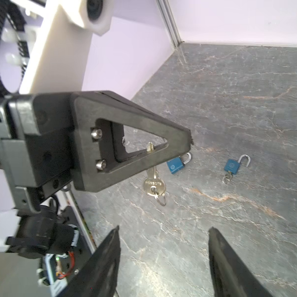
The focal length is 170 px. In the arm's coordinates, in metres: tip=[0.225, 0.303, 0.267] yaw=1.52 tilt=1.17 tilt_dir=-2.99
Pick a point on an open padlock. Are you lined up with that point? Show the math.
Open padlock: pixel (233, 166)
Going straight down, the gripper lands at: (229, 265)
Gap right in the image: about 0.049 m
Gap up in the image: about 0.160 m
Image right, in the arm's axes = (cos(yaw), sin(yaw)) = (cos(1.52), sin(1.52)) = (0.051, 0.999)
Image up, in the arm's axes = (-sin(yaw), cos(yaw)) = (-0.999, 0.051)
Move = gap right * image right + gap up * image up = 0.049 * (0.051, 0.999) + 0.160 * (-0.999, 0.051) = (-0.157, 0.057) m
Goal = tip + move = (0.225, 0.303) + (-0.157, 0.057) = (0.068, 0.360) m
Distance to move = sqrt((-0.157)^2 + 0.057^2) = 0.167 m
Lined up (within 0.02 m)? 0.167 >= 0.02, so no
